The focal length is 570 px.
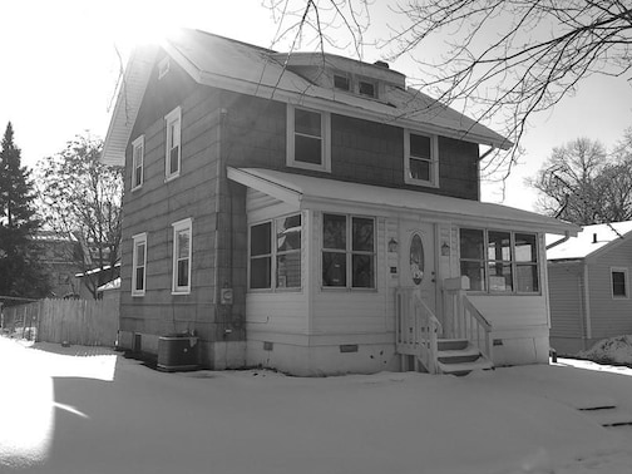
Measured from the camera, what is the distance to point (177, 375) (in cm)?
1010

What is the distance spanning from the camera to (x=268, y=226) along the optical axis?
36.9ft

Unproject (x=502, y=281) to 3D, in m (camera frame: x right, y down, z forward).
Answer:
(4.13, 0.98, 12.53)

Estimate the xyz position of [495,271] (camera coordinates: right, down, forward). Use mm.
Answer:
(3987, 760, 12507)

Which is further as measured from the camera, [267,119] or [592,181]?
[592,181]

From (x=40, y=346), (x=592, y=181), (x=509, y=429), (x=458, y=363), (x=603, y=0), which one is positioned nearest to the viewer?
(x=603, y=0)

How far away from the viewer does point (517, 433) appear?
6887mm

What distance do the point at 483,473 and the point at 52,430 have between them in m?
4.16

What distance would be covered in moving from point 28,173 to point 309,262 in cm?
3629

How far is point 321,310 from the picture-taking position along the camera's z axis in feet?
32.8

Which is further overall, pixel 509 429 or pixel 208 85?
pixel 208 85

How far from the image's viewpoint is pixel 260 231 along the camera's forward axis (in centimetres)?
1145

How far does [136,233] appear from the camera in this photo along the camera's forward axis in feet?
52.8

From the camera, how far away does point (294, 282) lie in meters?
10.6

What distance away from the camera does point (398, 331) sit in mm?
10715

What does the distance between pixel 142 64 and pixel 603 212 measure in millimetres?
35756

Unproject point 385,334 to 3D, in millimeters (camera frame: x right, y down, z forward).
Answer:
(1310, 1823, 10673)

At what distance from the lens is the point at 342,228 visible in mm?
10460

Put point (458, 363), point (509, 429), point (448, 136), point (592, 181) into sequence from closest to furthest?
point (509, 429) → point (458, 363) → point (448, 136) → point (592, 181)

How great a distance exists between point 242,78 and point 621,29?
706 cm

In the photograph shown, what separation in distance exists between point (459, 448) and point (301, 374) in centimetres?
400

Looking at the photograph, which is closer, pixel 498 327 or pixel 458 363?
pixel 458 363

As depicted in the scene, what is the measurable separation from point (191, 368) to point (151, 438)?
17.9ft
